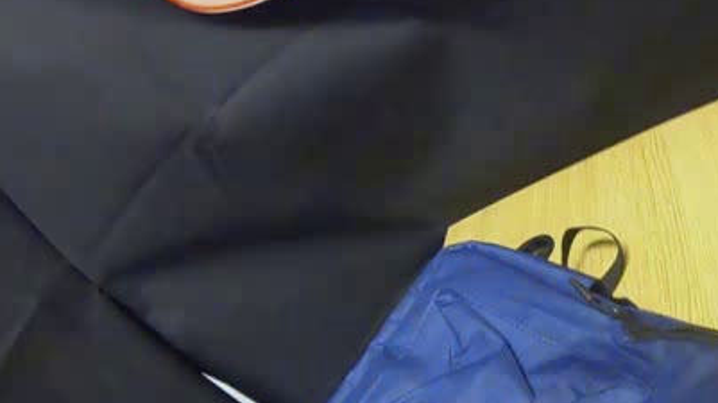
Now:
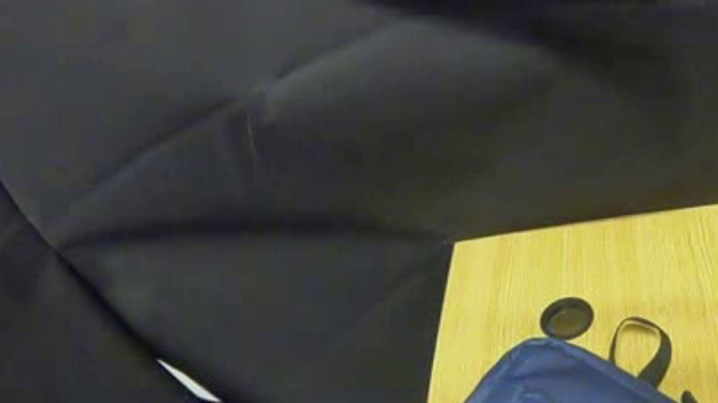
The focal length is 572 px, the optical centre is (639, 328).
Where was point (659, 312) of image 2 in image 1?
[616, 225]
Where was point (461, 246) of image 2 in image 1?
[453, 227]
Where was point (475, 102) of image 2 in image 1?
[383, 80]
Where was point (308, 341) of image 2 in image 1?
[338, 341]
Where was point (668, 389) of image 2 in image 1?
[624, 290]
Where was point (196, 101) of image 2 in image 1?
[171, 141]
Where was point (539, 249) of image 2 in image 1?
[514, 209]
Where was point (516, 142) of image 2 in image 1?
[438, 106]
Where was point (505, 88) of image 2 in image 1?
[400, 60]
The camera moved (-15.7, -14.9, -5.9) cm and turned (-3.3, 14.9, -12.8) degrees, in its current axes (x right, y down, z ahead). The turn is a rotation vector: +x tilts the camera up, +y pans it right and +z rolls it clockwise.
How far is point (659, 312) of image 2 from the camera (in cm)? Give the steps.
Same point in image 1: (616, 225)
Lens distortion: too large to triangulate
Depth by eye: about 59.9 cm
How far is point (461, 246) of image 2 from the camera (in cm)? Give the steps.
Same point in image 1: (453, 227)
Lens distortion: too large to triangulate
Depth by eye: about 70.6 cm
